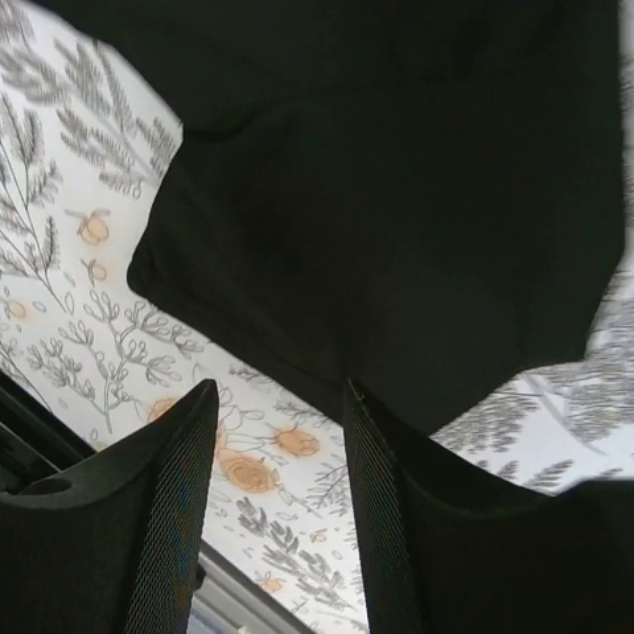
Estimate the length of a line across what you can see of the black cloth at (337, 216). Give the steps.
True size ≈ 14.7 cm
Edge pixels: (151, 216), (622, 216)
Apparent size = 622 - 151 = 471 px
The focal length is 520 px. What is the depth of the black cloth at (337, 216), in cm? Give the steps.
Distance = focal length · true size / apparent size = 520 · 14.7 / 471 = 16.2 cm
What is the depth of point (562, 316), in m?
0.160
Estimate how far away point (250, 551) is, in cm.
30.8
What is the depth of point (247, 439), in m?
0.251
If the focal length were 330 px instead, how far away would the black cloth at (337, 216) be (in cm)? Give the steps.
Distance = focal length · true size / apparent size = 330 · 14.7 / 471 = 10.3 cm
